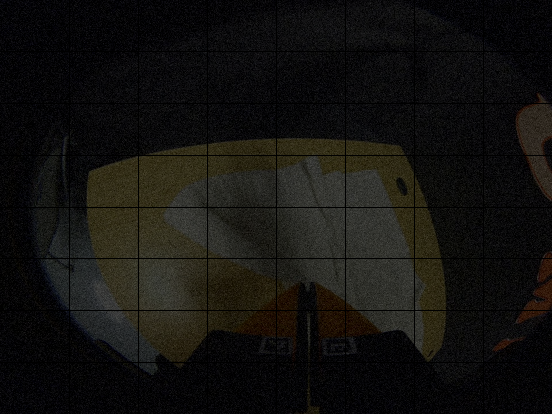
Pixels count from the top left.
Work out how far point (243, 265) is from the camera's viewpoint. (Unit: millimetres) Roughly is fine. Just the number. 203
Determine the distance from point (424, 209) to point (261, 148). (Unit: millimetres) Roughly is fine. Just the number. 553
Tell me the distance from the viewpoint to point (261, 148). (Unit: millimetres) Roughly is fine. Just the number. 259
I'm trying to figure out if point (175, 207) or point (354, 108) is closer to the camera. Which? point (175, 207)
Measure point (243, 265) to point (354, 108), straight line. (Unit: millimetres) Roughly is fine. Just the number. 573
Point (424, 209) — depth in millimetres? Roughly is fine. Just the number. 459
